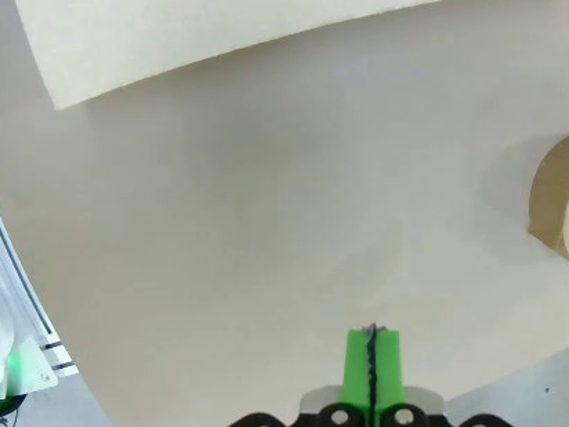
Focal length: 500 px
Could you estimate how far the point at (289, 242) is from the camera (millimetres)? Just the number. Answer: 361
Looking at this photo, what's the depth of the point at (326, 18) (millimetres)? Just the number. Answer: 221
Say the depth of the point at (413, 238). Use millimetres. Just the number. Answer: 371
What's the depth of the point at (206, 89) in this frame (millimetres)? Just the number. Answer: 320
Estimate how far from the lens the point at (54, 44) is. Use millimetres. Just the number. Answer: 212
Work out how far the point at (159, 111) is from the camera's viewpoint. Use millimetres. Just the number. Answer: 321
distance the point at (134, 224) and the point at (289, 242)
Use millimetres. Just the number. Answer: 114
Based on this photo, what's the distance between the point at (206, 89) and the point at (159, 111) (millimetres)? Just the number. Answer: 35
